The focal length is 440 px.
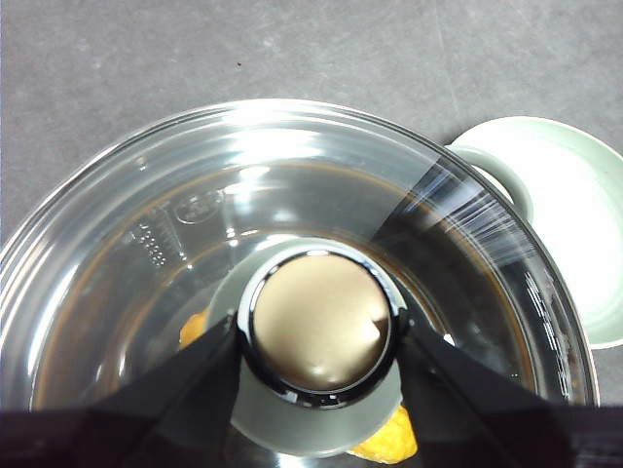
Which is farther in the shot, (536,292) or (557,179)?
(557,179)

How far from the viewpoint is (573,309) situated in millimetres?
194

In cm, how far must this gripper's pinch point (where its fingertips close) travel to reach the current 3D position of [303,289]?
1.7

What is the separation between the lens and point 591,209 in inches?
15.40

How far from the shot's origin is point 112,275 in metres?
0.207

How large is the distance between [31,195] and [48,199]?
0.178 m

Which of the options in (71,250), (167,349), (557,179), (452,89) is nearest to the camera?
(71,250)

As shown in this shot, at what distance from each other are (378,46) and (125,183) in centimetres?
33.7

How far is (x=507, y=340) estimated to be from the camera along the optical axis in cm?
21.2

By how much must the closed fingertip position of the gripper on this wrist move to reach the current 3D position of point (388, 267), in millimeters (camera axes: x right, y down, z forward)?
(39, -8, 115)

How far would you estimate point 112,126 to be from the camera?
14.72 inches

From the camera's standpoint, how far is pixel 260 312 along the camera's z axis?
118 mm

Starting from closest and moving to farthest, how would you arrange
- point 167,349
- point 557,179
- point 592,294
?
point 167,349 → point 592,294 → point 557,179

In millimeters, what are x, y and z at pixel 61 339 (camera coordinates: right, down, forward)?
(-110, 45, 189)

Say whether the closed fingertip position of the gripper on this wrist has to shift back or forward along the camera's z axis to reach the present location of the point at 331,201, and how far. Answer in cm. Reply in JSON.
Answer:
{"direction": "forward", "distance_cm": 10.1}

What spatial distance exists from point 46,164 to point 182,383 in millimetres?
336

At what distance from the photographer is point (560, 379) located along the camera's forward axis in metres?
0.190

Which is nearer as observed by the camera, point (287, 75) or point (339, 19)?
point (287, 75)

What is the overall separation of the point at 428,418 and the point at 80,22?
47.2 cm

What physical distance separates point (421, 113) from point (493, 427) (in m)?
0.385

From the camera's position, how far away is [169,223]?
0.721 feet

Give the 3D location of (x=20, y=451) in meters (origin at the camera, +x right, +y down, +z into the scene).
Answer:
(-0.035, 0.026, 0.052)

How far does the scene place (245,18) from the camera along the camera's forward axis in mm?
448

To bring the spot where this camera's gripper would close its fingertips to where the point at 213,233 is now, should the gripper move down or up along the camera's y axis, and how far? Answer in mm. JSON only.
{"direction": "up", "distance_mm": 28}

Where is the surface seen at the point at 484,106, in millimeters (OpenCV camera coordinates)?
(162, -125, 434)

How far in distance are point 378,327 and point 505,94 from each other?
40.4cm

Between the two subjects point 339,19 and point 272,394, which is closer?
point 272,394
